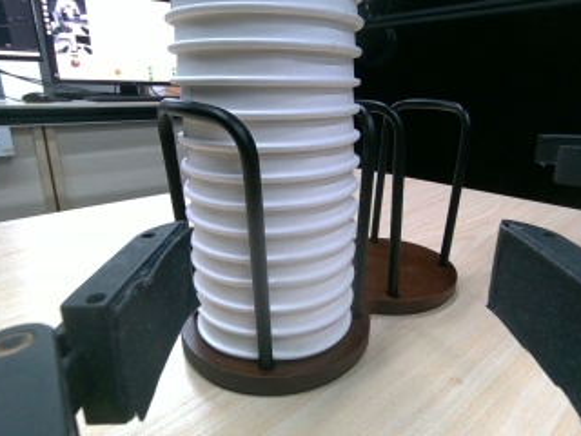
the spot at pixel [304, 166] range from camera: 16.4 centimeters
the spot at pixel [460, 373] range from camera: 19.8 centimeters
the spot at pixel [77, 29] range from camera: 156.5 centimeters
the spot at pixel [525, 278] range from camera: 8.5 centimeters
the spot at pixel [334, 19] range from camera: 15.3 centimeters
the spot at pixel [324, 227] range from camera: 17.5 centimeters
